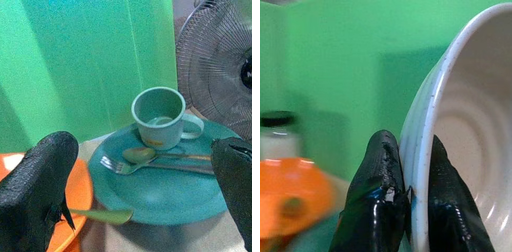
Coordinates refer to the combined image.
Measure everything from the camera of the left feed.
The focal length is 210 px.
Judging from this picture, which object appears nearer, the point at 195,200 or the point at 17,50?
the point at 195,200

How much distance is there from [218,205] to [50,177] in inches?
8.70

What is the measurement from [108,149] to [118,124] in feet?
0.309

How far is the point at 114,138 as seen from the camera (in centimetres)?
38.2

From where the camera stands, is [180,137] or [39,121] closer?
[180,137]

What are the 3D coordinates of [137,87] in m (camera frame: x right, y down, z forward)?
(0.022, -0.076, 0.428)

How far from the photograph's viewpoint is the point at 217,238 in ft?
0.753

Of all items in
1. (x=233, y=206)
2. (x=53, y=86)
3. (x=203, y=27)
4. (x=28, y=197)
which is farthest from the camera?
(x=203, y=27)

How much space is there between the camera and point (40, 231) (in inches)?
2.64

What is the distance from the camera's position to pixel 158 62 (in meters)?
0.419

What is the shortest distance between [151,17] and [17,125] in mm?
312

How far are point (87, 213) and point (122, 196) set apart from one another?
0.068 metres

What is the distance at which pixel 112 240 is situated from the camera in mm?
251

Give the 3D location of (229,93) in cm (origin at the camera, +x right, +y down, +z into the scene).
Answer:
(28.5, -9.0, 58.7)

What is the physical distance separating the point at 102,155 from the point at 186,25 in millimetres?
423

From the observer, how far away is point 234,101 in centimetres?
60.0

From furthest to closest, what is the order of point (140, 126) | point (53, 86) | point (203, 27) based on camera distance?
point (203, 27)
point (53, 86)
point (140, 126)

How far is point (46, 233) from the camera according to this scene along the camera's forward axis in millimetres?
71

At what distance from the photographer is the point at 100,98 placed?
1.357ft

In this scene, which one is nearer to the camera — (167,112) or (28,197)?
(28,197)

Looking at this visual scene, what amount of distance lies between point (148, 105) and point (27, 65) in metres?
0.214

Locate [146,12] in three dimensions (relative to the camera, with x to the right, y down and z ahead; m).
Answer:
(0.036, -0.200, 0.375)

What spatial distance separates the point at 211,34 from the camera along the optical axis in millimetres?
555
